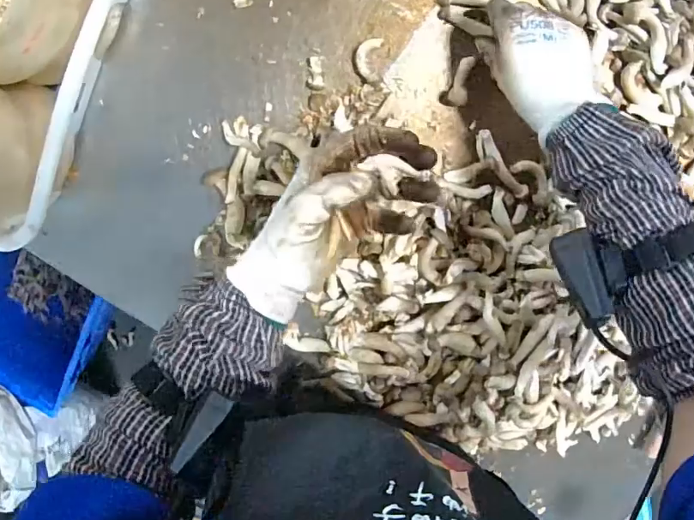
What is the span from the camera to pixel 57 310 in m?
1.32

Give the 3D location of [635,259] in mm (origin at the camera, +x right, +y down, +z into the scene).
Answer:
(199, -5, 326)

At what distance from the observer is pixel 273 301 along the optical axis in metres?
0.40

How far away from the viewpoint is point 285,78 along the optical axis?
47.5 cm

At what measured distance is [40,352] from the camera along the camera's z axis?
126.7cm

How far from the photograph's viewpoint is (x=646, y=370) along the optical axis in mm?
317

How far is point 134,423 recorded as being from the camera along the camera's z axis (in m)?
0.35

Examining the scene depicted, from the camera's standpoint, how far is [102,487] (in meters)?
0.30

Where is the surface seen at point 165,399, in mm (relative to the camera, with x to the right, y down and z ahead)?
(-134, 99, 359)

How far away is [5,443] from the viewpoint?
1.00 metres

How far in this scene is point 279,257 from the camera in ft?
1.24

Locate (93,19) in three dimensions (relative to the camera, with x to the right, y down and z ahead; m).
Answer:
(-0.212, -0.209, 0.373)
